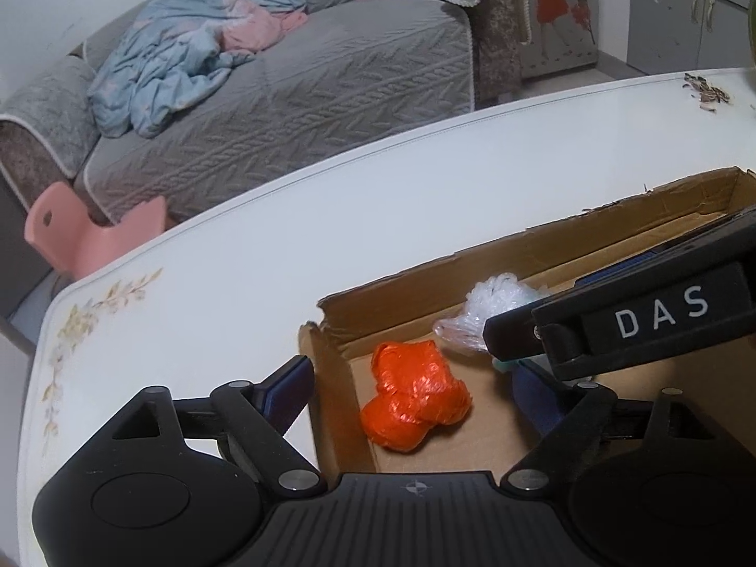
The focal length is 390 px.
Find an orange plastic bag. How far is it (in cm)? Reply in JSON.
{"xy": [421, 396], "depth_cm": 16.9}
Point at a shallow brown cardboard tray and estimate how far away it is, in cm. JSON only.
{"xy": [380, 311], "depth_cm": 20.7}
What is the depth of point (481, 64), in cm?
101.2
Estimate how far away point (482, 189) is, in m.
0.295
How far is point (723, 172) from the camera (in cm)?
21.1
